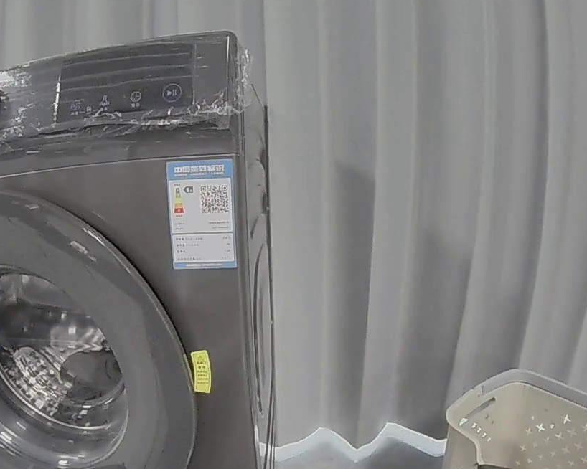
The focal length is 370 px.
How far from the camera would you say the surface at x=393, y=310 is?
About 33.3 inches from the camera.

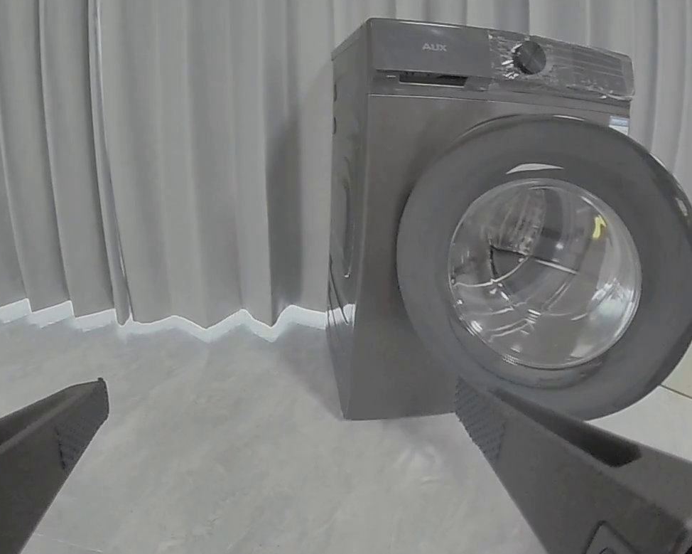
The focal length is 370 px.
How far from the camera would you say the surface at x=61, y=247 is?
About 37.1 inches from the camera.

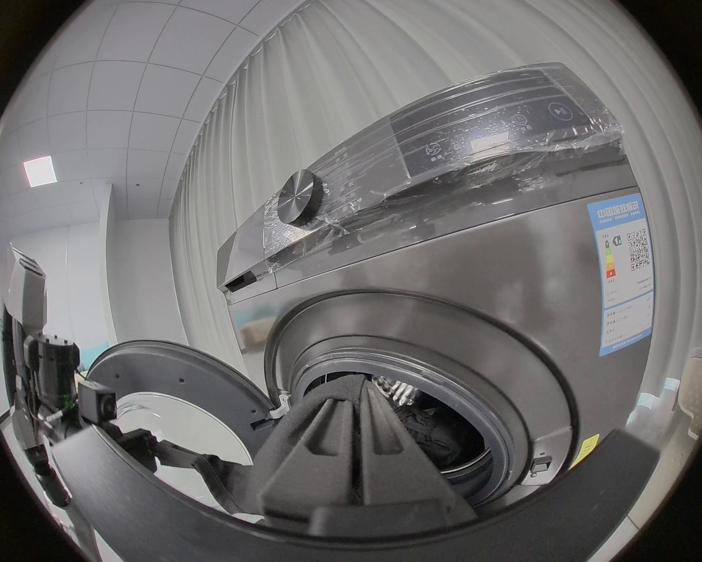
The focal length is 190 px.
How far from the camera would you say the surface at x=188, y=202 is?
About 69.3 inches from the camera.

